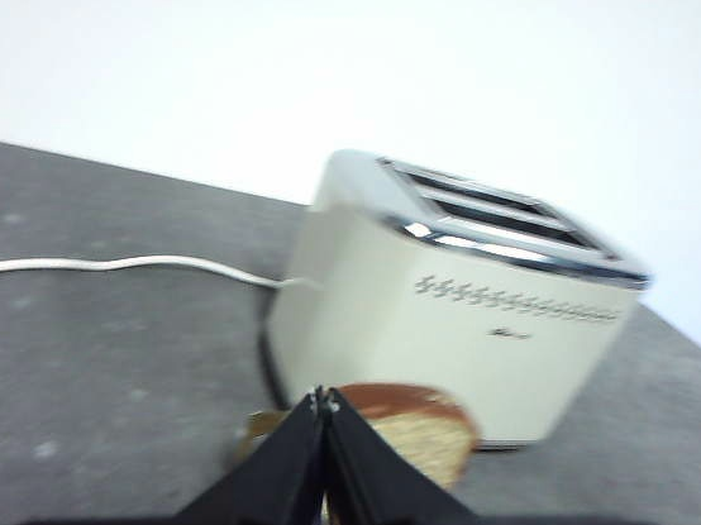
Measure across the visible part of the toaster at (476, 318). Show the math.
Real size ≈ 24.7 cm
Edge pixels: (288, 265), (605, 355)
Apparent size = √((605 - 288)² + (355 - 265)²) = 330 px
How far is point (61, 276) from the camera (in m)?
0.485
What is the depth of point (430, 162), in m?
0.862
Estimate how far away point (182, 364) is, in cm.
43.9
